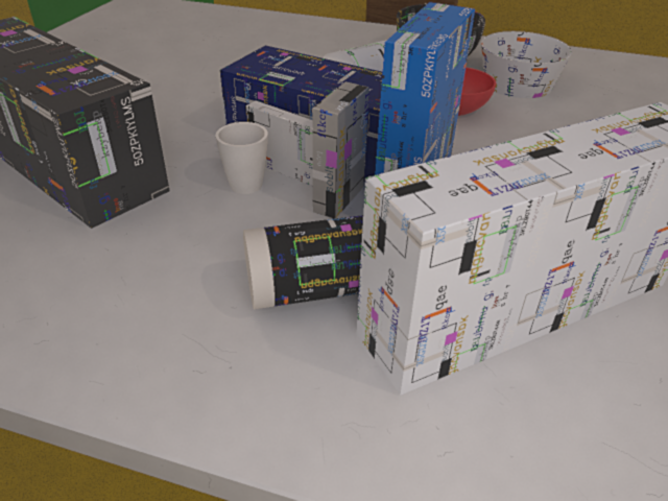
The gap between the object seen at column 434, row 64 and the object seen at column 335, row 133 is 31 millimeters.
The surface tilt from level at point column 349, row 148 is 90°.
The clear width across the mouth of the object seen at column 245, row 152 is 43 millimeters.
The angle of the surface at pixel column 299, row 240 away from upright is 73°.
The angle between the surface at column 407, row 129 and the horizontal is 90°.
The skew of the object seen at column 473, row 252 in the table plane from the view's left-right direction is 27°.
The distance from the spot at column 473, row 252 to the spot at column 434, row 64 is 166 millimeters.
